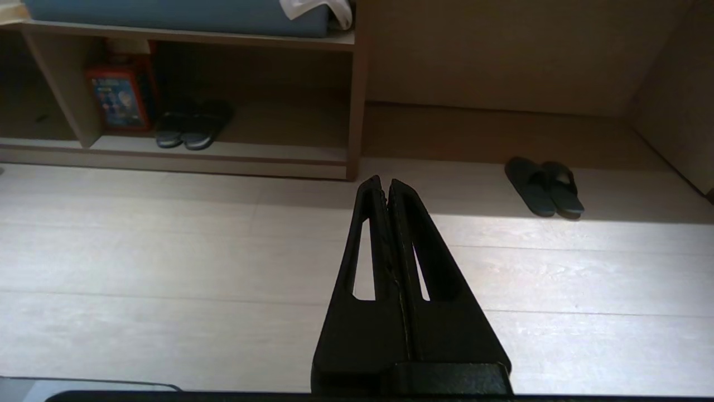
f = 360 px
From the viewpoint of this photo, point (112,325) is 759 millimeters away.
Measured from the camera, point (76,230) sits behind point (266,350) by 196 millimeters.
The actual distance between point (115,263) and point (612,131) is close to 1809 millimeters.
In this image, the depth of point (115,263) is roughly 872 millimeters.
